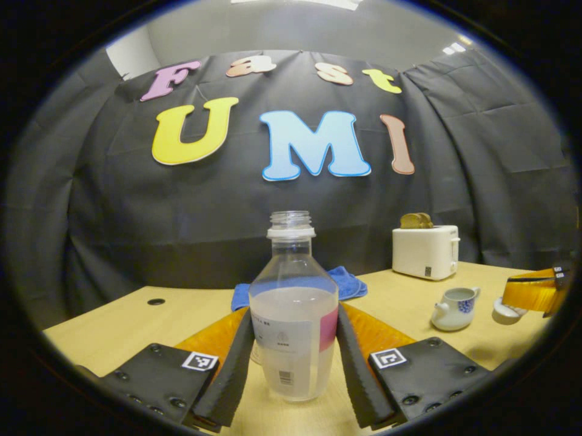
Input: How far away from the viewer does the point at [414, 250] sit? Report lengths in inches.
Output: 21 in
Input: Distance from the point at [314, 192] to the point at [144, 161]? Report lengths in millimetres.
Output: 666 mm
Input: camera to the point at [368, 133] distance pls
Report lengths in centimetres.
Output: 70 cm
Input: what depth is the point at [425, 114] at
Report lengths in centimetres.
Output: 81 cm
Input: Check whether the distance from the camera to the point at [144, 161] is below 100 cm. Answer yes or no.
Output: Yes
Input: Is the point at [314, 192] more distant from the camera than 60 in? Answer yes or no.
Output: No
